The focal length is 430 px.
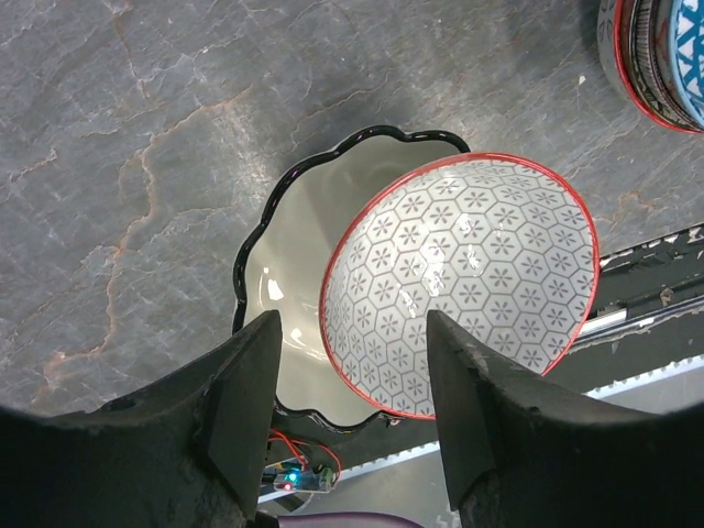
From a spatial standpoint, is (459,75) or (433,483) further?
(433,483)

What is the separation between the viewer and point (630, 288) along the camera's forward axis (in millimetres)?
317

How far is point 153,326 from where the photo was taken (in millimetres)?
299

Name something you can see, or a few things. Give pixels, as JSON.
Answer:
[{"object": "scalloped bowl", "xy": [295, 259]}, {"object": "red-rimmed bowl", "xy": [473, 275]}]

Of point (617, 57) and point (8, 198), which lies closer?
point (617, 57)

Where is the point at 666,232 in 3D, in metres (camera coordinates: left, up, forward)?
(-0.220, 0.022, 0.303)

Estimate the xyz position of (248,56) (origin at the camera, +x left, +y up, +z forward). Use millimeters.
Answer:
(62, 116, 239)

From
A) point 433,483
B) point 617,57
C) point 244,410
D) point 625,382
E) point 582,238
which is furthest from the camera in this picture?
point 433,483

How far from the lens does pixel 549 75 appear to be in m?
0.255

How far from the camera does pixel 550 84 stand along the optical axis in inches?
10.13

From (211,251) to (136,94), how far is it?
101 millimetres

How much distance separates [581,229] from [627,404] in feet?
0.915

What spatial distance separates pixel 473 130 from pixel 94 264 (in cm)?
25.8

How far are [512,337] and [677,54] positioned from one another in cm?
12.9

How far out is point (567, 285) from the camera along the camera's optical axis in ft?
0.569

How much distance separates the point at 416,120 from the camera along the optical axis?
0.260m

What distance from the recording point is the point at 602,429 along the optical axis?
4.4cm

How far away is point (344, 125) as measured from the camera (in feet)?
0.845
